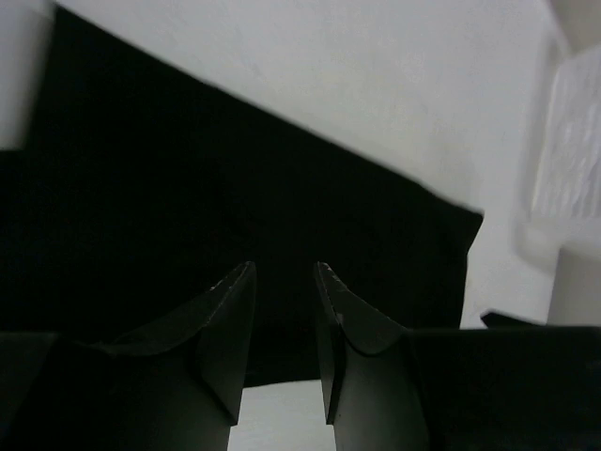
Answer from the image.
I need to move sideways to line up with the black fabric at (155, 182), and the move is 70 mm left.
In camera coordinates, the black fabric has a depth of 197 mm.
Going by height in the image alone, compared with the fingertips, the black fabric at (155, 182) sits higher.
